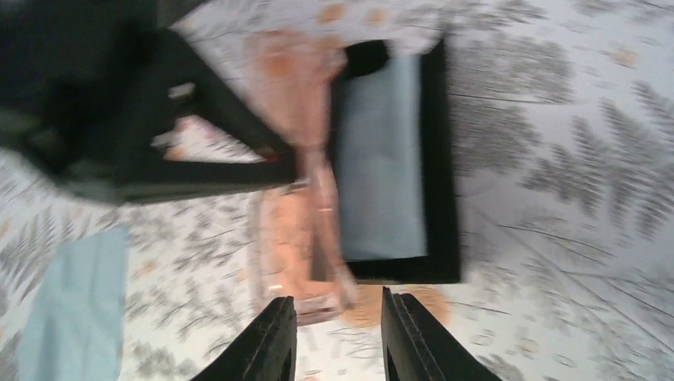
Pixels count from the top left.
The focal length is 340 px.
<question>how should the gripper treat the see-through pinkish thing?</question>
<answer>hold it gently, avoid crushing it</answer>
<question>Can you tell me whether the spot at pixel [136, 90] or the spot at [447, 159] is closer to the camera?</question>
<answer>The spot at pixel [136, 90]</answer>
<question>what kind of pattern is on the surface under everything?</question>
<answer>it's a pale surface with grey leafy, fern-like prints and some orange-tan spots.</answer>
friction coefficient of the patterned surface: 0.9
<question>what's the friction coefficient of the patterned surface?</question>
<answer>the patterned surface has a friction coefficient of 0.9.</answer>
<question>How far off is the spot at pixel [452, 157] from the spot at [447, 159]?</question>
<answer>0.004m</answer>
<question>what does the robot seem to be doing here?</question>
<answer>handling a see-through pinkish item</answer>
